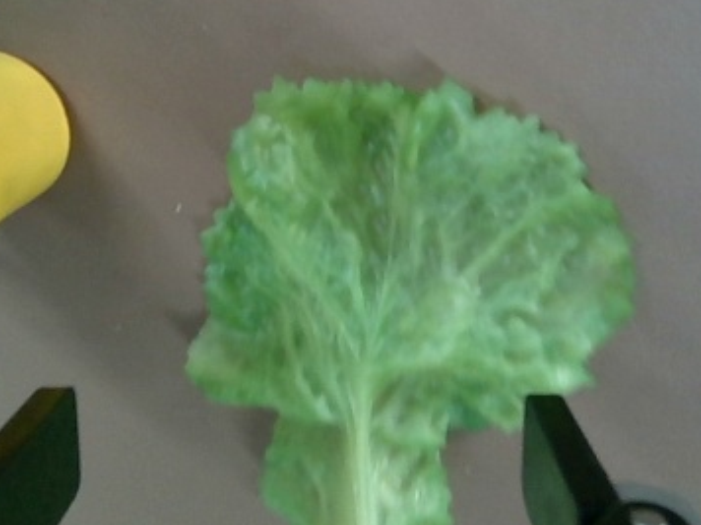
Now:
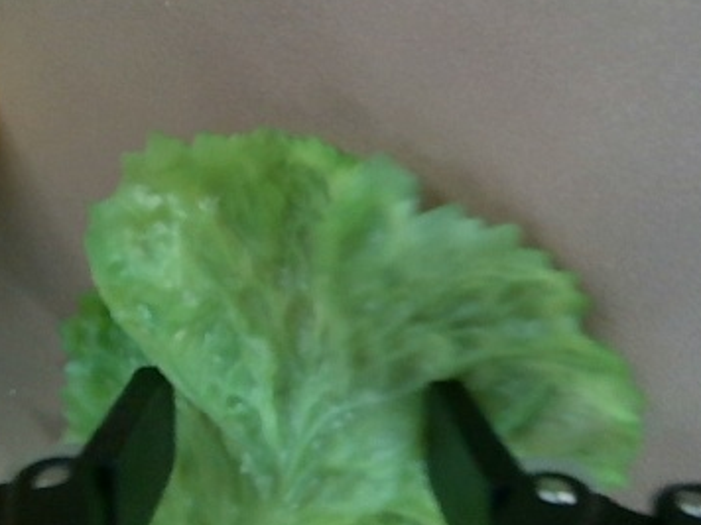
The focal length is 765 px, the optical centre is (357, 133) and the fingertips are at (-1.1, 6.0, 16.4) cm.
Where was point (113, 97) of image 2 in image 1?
[171, 97]
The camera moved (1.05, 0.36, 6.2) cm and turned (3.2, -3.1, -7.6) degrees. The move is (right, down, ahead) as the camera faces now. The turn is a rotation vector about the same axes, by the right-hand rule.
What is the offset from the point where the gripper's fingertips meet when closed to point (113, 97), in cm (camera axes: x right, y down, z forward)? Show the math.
Match in image 1: (171, 97)
Lens distortion: small
With the camera's turn undone = (171, 97) rotated by (-3.2, 3.1, 7.6) degrees = (218, 119)
Shift in x = 218 − 113 = 105 px
Pixels from centre = 218 − 357 = -139 px
Depth = (focal length × move right − pixels from centre × move ahead) ÷ shift = (765 × 1.05 − (-139) × 6.2) ÷ 105 = (803.25 − (-861.8)) ÷ 105 = 1665.05 ÷ 105 = 15.9 cm
Right of the camera = (x − centre x) × depth ÷ focal length = (113 − 357) × 15.9 ÷ 765 = -5.1 cm
Down from the camera = (y − centre y) × depth ÷ focal length = (97 − 133) × 15.9 ÷ 765 = -0.7 cm
Offset = (right, down, depth) − fingertips = (-5.1, -0.7, 15.9) − (-1.1, 6.0, 16.4) = (-4.0, -6.7, -0.5) cm
Between the fingers? no
